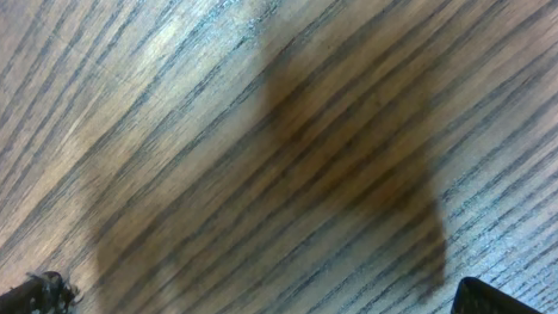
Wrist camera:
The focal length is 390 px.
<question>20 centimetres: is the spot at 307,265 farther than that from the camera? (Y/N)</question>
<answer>N.</answer>
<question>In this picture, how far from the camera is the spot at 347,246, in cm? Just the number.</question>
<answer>10.4</answer>
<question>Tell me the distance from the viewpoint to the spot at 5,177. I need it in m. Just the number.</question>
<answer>0.107</answer>
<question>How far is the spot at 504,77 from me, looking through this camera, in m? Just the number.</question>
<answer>0.090</answer>
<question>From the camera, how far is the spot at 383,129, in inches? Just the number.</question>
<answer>3.7</answer>
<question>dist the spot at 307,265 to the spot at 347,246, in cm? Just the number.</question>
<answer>1.2</answer>
